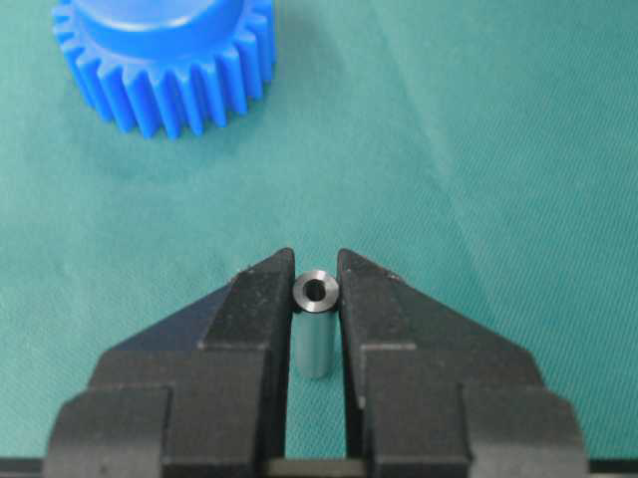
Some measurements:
point (273, 108) camera depth = 25 cm.
viewer distance to the shaft = 15 cm.
